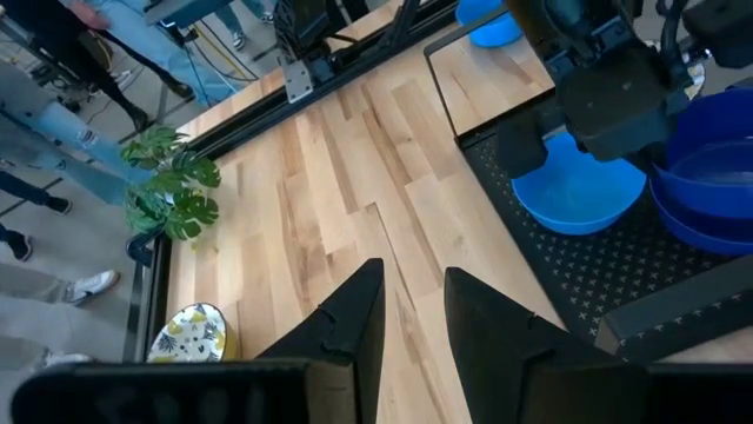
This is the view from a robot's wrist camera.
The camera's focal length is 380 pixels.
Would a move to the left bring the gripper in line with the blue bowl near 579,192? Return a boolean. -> False
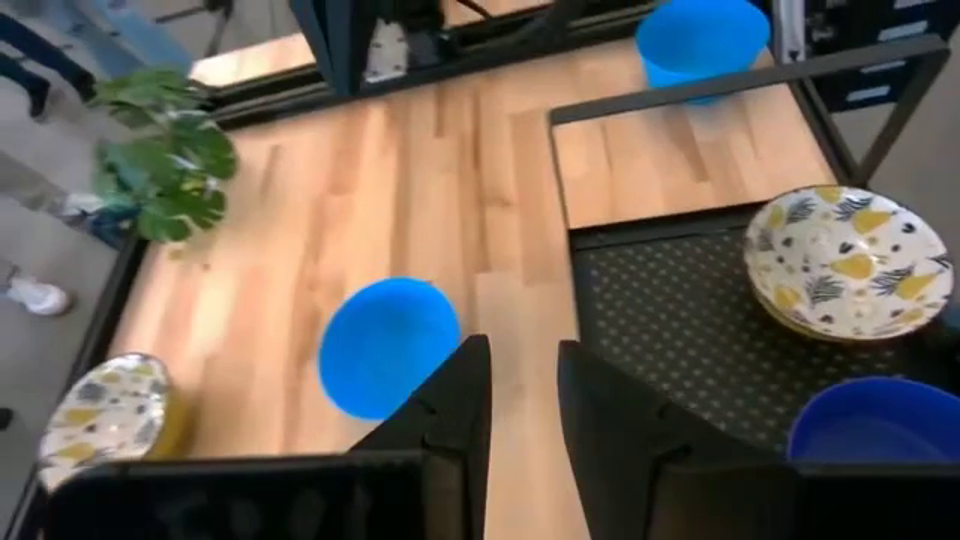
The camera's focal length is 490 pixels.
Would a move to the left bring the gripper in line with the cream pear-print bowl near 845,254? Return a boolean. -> False
